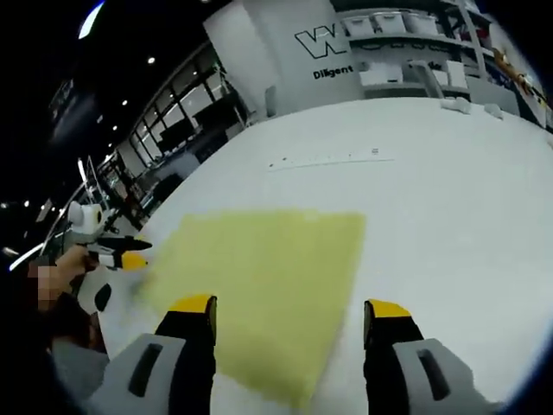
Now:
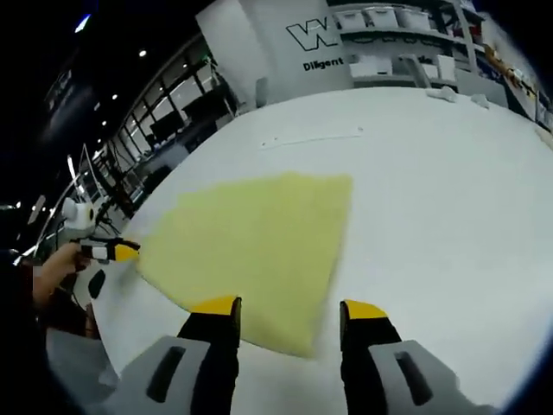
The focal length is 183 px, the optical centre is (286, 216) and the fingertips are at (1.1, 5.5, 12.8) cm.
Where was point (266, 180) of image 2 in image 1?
[273, 212]
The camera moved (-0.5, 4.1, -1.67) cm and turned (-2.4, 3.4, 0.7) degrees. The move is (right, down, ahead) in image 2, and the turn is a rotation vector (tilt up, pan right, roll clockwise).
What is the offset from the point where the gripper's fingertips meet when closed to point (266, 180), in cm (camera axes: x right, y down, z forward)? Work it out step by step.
In image 1: (273, 212)
Lens distortion: small
Without the rotation = (273, 212) rotated by (2.4, -3.4, -0.7) degrees = (262, 204)
Disparity in y = 204 − 180 = 24 px
Pixels from centre = 204 − 216 = -12 px
Depth = (focal length × move down − pixels from centre × move ahead) / disparity = (183 × 4.1 − (-12) × (-1.67)) / 24 = (750.3 − 20.04) / 24 = 730.26 / 24 = 30.4 cm
Right of the camera ≈ -3.4 cm
Down from the camera ≈ -6.2 cm
From the fingertips = (right, down, depth) − fingertips = (-3.4, -6.2, 30.4) − (1.1, 5.5, 12.8) = (-4.5, -11.7, 17.6) cm
Between the fingers? no
